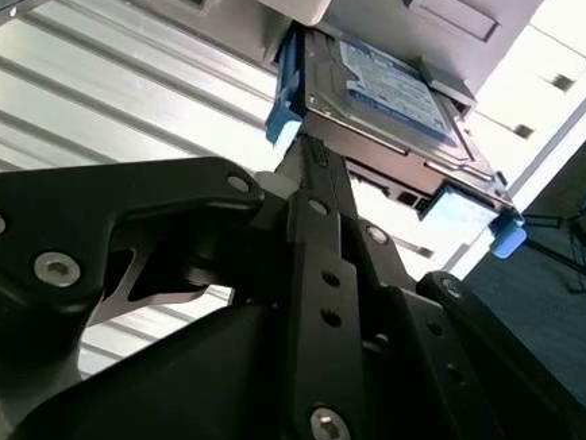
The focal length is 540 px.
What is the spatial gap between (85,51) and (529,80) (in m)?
0.295

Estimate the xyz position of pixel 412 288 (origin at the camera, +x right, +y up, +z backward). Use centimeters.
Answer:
(2.6, -1.5, -11.7)

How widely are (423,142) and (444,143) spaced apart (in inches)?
0.81

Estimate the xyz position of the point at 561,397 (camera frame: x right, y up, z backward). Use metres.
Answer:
(0.049, -0.032, -0.100)

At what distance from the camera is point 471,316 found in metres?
0.114

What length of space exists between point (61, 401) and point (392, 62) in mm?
294

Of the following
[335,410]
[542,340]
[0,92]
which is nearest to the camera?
[335,410]

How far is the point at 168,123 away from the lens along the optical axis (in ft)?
1.232

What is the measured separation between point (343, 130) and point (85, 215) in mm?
138

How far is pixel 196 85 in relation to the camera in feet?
1.181

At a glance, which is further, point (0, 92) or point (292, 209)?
point (0, 92)

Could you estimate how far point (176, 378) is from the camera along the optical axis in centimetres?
7.1

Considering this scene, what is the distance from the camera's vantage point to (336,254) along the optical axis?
0.109 metres

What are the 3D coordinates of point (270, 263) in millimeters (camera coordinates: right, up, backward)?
(-5, -9, -111)

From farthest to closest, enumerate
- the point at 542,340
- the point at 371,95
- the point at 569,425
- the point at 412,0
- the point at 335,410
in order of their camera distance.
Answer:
the point at 542,340, the point at 412,0, the point at 371,95, the point at 569,425, the point at 335,410

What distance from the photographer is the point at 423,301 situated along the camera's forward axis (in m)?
0.105

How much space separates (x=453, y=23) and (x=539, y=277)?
4.412ft

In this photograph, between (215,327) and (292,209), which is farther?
(292,209)

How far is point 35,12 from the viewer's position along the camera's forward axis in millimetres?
333

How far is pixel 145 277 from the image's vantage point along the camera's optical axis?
4.23 inches

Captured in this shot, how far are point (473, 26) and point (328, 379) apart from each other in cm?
30.2

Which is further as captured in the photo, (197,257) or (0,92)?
(0,92)

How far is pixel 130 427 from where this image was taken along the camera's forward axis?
0.204ft
